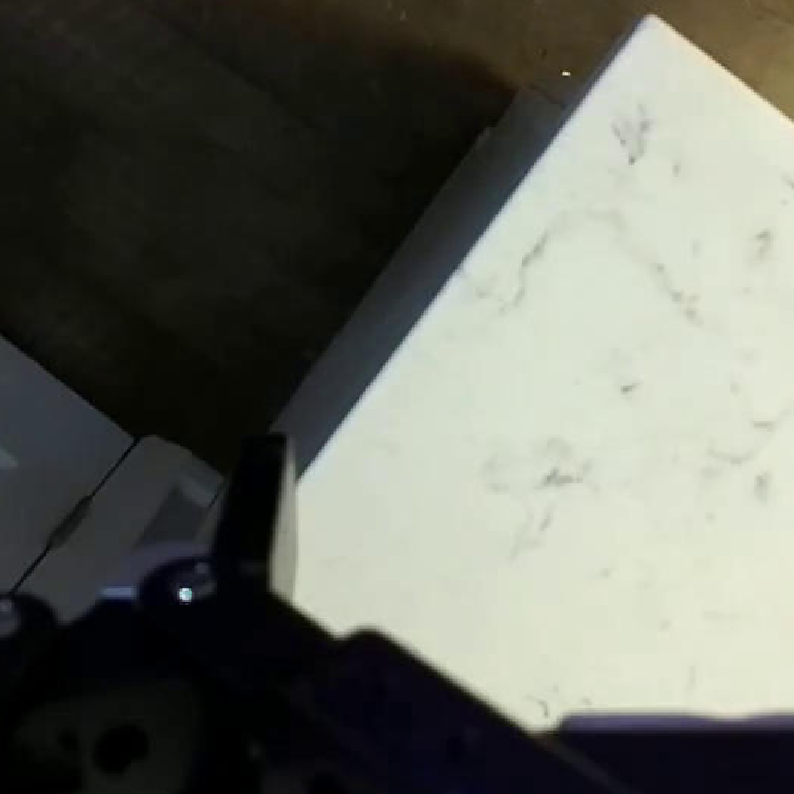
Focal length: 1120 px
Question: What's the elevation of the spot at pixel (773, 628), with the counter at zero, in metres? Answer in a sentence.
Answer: It's 0.000 m up.

